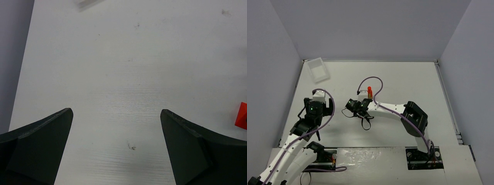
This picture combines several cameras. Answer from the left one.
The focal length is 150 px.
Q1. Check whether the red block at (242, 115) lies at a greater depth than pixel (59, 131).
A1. Yes

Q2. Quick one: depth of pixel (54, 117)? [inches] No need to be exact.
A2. 5

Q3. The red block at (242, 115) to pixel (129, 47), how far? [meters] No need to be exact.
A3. 0.26

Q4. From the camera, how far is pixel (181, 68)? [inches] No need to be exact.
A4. 12

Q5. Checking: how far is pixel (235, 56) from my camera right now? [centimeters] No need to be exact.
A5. 31

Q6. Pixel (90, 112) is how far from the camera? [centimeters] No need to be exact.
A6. 32

